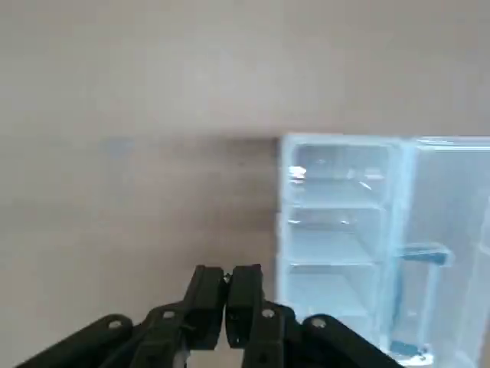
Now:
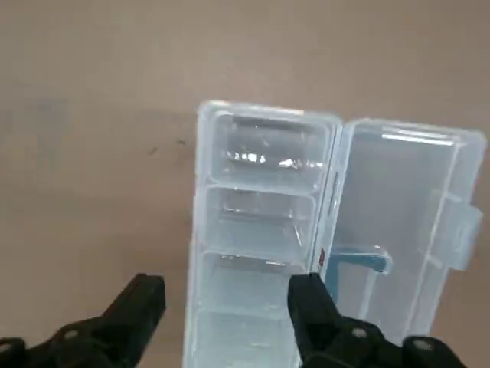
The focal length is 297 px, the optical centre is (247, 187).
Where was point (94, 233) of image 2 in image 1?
[166, 255]
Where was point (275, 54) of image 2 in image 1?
[323, 80]
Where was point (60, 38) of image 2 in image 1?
[126, 84]
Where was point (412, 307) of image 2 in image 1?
[469, 294]
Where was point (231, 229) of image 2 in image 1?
[298, 240]
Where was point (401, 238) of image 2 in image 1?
[448, 232]
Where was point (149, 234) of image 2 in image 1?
[217, 250]
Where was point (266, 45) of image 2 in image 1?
[315, 72]
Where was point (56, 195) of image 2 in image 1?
[129, 223]
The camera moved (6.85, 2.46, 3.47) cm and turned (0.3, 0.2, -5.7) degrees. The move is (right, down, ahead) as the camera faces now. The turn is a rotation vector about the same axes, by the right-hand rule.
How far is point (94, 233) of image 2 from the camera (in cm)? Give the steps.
Match in image 1: (166, 255)
Lens distortion: small
Corrected for the turn = (166, 255) rotated by (-0.3, -0.2, 5.7) degrees = (158, 248)
Shift in x = 158 - 94 = 64 px
Pixels from centre = 158 - 247 = -89 px
Depth = (focal length · move right - pixels from centre · move ahead) / shift = (297 · 6.85 - (-89) · 3.47) / 64 = (2034.45 - (-308.83)) / 64 = 2343.28 / 64 = 36.6 cm
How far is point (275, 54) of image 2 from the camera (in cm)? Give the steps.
Match in image 1: (323, 80)
Lens distortion: small
Corrected for the turn = (323, 80) rotated by (-0.3, -0.2, 5.7) degrees = (332, 90)
Shift in x = 332 - 275 = 57 px
Pixels from centre = 332 - 247 = 85 px
Depth = (focal length · move right - pixels from centre · move ahead) / shift = (297 · 6.85 - 85 · 3.47) / 57 = (2034.45 - 294.95) / 57 = 1739.5 / 57 = 30.5 cm
